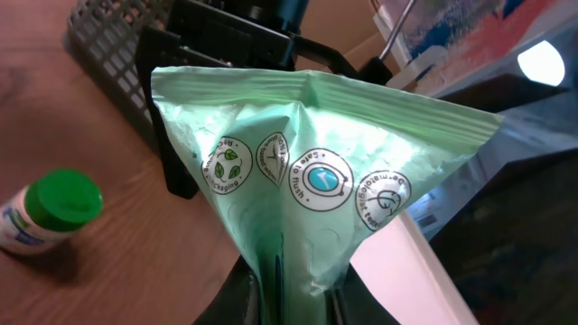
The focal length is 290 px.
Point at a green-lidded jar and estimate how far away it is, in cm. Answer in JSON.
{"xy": [57, 204], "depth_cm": 29.4}
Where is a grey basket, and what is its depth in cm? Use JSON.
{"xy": [107, 22], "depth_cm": 50.1}
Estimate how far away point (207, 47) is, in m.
0.145
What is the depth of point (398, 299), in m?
0.464
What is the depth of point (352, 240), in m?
0.071
